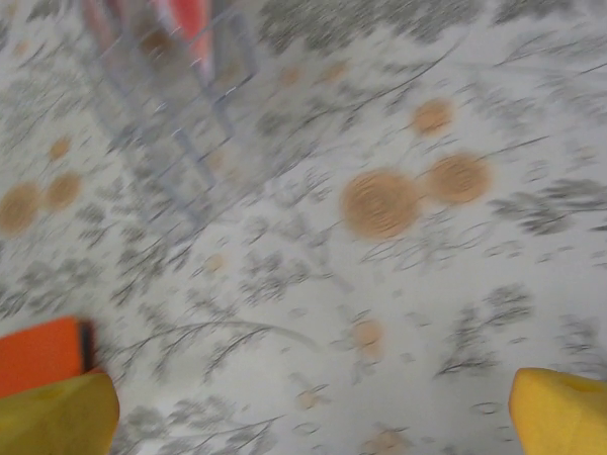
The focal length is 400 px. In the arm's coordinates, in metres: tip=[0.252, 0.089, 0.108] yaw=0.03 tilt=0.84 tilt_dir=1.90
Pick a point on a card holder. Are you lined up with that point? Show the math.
Card holder: at (35, 356)
Where the gripper would land if lowered straight down: (377, 388)
Offset right in the picture ≈ -0.188 m
Offset up in the picture ≈ 0.020 m
Picture right, in the arm's axes = (cos(yaw), sin(yaw)) = (cos(0.03), sin(0.03)) = (1.000, 0.030)
Picture up, in the arm's axes = (-sin(yaw), cos(yaw)) = (-0.030, 1.000)
Move = offset right × picture right + offset up × picture up = -0.188 × (1.000, 0.030) + 0.020 × (-0.030, 1.000) = (-0.189, 0.014) m
Target = tip + move = (0.252, 0.089) + (-0.189, 0.014) = (0.063, 0.103) m
Length of the move = √((-0.189)² + 0.014²) = 0.190 m
Lined up (within 0.02 m)? 0.190 ≥ 0.02, so no
